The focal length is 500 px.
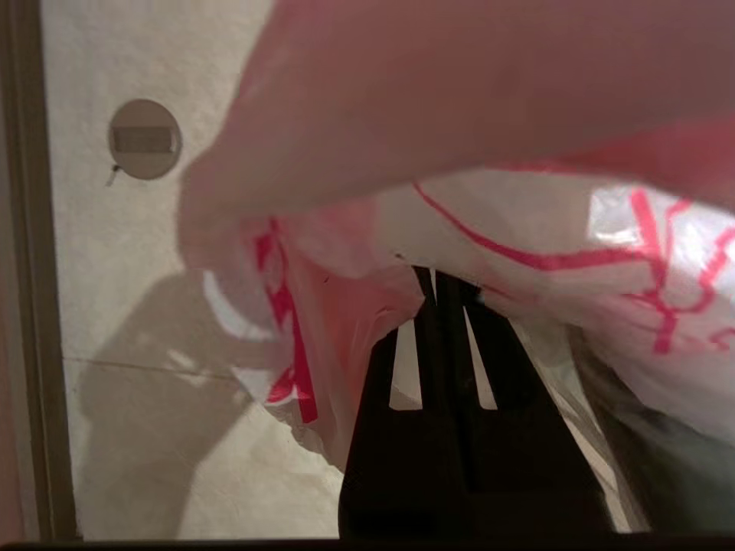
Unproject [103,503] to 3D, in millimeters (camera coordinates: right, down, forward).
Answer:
(-241, 209, 455)

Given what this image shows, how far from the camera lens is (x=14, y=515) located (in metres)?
0.404

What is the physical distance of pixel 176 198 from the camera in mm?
392

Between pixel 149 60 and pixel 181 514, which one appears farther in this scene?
pixel 181 514

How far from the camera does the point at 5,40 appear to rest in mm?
363

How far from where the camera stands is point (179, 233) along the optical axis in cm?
39.7

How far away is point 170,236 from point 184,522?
0.255 m

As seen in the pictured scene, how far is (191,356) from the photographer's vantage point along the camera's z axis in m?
0.412

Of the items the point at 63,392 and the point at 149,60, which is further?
the point at 63,392

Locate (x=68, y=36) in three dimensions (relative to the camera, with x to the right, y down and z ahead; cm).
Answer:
(-23.0, -18.4, 39.0)

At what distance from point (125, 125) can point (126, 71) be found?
4.0cm

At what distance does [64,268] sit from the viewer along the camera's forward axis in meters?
0.420

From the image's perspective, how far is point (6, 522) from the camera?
1.307 ft

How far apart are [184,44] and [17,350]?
0.269m

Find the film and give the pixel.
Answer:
(325, 305)

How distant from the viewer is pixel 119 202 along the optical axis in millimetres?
402

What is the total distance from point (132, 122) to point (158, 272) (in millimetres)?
118
